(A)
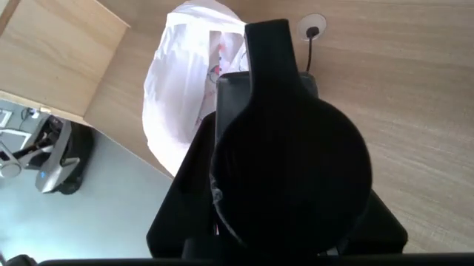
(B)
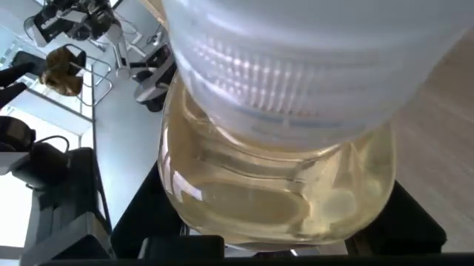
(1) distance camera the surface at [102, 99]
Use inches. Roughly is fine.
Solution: 125 inches.
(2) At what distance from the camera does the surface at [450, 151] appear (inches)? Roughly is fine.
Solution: 12 inches.
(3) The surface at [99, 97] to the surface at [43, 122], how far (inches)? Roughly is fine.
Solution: 30 inches.
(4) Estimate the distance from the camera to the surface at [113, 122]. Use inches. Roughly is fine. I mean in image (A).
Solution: 26 inches.
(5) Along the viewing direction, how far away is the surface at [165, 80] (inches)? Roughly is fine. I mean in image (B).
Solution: 78 inches.
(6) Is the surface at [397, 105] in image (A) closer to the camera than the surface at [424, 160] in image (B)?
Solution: No.
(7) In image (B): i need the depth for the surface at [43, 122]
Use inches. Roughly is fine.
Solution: 104 inches.
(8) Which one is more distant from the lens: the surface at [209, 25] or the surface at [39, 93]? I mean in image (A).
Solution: The surface at [39, 93].
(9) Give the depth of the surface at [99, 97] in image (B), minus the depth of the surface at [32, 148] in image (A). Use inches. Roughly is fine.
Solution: 59 inches.
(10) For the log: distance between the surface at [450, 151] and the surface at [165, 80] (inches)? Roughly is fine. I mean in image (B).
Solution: 76 inches.
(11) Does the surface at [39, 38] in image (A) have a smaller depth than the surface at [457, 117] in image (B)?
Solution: No.
